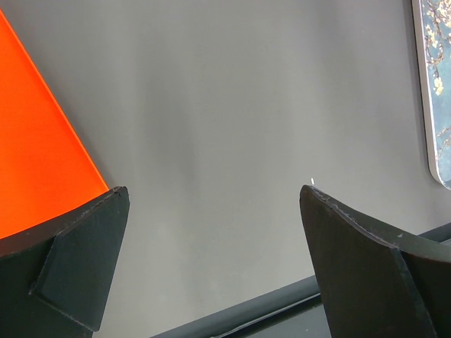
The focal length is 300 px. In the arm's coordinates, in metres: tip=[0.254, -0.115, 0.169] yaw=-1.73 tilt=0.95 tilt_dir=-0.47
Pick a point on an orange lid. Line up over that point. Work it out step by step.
Orange lid: at (30, 172)
Going straight down, the gripper lands at: (155, 177)
Error right in the picture ≈ -0.107 m
Error up in the picture ≈ 0.008 m
Picture right, in the arm's axes = (cos(yaw), sin(yaw)) = (cos(-1.73), sin(-1.73)) = (-0.159, -0.987)
Picture up, in the arm's axes = (-sin(yaw), cos(yaw)) = (0.987, -0.159)
Move = error right · picture right + error up · picture up = -0.107 · (-0.159, -0.987) + 0.008 · (0.987, -0.159) = (0.025, 0.104) m
Goal = tip + move = (0.254, -0.115) + (0.025, 0.104) = (0.279, -0.011) m
Distance to move = √(0.025² + 0.104²) = 0.107 m
Lined up to begin with (within 0.02 m)? 0.107 ≥ 0.02, so no
